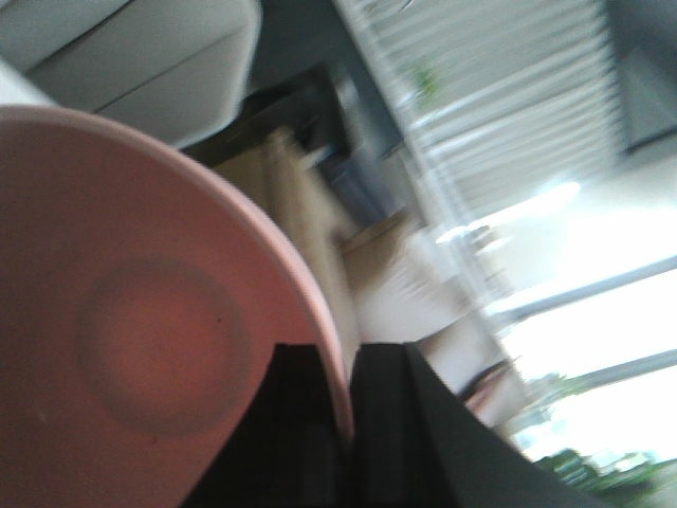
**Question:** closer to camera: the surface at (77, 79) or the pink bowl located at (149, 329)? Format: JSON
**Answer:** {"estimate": "pink bowl located at (149, 329)"}

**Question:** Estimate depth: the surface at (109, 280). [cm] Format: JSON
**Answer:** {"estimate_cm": 15.3}

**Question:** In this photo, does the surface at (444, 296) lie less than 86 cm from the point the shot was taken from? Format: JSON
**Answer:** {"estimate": false}

